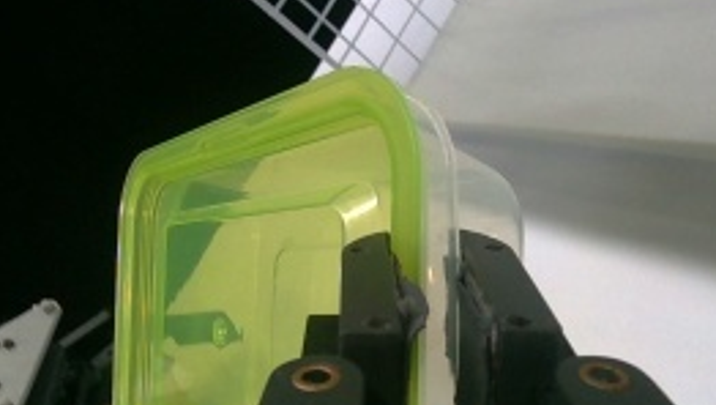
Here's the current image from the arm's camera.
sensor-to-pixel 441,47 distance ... 15.5 inches.
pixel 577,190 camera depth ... 10.5 inches.
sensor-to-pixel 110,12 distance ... 41.9 inches.
